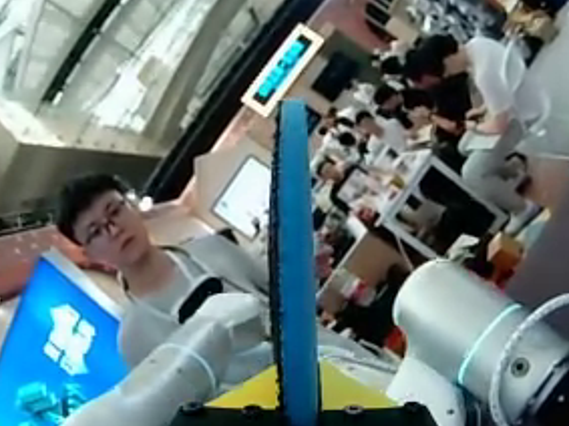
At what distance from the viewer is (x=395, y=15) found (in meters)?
5.84

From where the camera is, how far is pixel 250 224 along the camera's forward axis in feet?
23.29

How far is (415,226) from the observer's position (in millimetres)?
2750

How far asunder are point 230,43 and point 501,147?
236.33 inches

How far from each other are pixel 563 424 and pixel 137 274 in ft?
3.09

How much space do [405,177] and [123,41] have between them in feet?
16.56

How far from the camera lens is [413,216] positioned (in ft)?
9.02

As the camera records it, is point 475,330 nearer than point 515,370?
No

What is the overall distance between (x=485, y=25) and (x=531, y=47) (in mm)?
579

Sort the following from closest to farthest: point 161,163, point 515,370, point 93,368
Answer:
point 515,370 → point 93,368 → point 161,163

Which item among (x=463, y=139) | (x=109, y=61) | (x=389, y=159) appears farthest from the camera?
(x=109, y=61)

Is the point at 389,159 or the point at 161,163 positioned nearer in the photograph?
the point at 389,159

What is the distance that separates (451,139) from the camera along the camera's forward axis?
111.63 inches

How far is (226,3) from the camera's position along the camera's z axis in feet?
20.24

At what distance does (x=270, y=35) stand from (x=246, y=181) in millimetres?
2573

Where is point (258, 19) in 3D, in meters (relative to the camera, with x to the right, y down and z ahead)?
(-0.482, -3.371, 6.829)

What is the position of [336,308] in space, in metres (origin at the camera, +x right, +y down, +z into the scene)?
(0.330, 0.609, 2.639)

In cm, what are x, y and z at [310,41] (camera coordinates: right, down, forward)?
(41.8, -287.8, 668.3)

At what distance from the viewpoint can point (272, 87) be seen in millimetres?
7008

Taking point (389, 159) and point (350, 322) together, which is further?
point (389, 159)

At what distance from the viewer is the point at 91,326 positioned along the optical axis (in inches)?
49.55

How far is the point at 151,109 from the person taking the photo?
6811 millimetres

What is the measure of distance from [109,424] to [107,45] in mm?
6285
